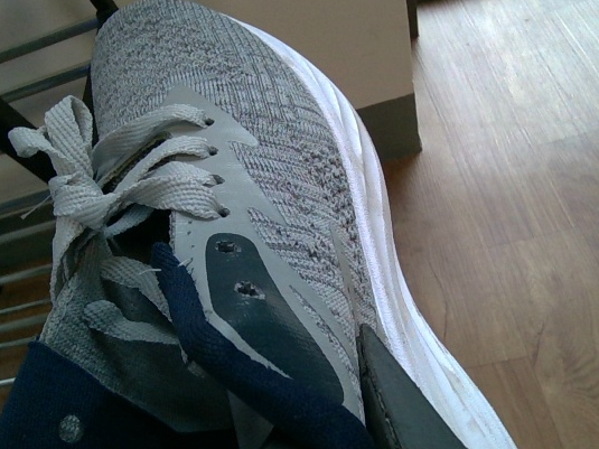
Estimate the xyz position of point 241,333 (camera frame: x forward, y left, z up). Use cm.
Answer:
(6.7, 0.9, -1.6)

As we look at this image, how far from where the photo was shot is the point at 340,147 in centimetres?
13.8

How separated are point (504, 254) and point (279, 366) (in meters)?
0.59

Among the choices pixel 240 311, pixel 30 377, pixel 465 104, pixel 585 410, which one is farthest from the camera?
pixel 465 104

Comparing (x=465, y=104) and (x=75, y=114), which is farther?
(x=465, y=104)

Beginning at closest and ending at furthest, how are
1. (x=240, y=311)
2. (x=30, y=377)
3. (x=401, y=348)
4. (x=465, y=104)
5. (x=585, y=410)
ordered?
(x=240, y=311)
(x=30, y=377)
(x=401, y=348)
(x=585, y=410)
(x=465, y=104)

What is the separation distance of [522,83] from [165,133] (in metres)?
0.75

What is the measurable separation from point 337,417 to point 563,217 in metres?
0.64

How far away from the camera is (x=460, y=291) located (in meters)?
0.58

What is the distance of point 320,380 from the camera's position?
6.9 cm

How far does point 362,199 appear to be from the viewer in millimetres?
136

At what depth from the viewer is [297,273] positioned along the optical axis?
0.283ft

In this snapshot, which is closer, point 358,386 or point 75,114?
point 358,386

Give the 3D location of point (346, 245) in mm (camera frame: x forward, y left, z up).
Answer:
(112, -12, -5)

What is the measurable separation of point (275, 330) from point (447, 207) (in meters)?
0.61

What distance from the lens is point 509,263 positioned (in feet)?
1.91

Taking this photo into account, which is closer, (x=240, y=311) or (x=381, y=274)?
(x=240, y=311)

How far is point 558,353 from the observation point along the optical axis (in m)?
0.52

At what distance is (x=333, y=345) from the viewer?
0.252ft

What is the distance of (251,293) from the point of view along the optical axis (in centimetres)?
7.4

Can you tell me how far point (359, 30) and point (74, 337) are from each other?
0.45 meters

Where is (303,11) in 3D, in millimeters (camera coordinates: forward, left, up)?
(440, -5, 207)
